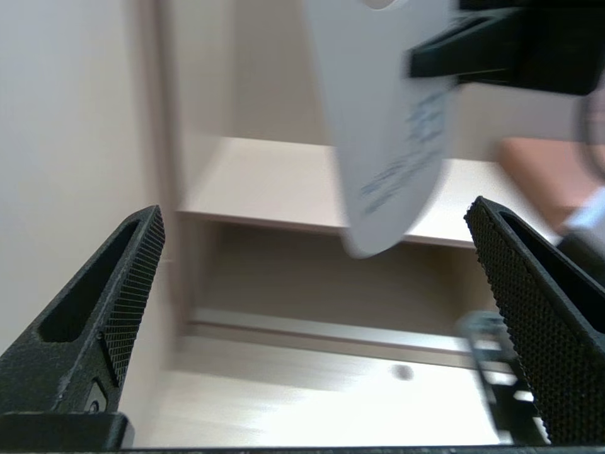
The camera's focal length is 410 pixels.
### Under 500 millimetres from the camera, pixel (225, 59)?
No.

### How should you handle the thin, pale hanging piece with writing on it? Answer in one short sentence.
Grip it gently by its flat faces so that it doesn't bend or crease.

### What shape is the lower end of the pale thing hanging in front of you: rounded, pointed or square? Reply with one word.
Rounded

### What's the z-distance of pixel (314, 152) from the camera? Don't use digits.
One thousand one hundred ninety-eight millimetres.

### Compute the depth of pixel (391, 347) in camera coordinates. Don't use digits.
One thousand one hundred three millimetres.

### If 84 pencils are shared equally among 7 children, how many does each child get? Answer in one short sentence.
Each child gets 12 pencils.

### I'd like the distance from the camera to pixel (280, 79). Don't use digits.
One thousand one hundred forty-seven millimetres.

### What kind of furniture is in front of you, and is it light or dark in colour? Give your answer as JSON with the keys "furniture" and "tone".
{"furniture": "shelving", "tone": "light"}

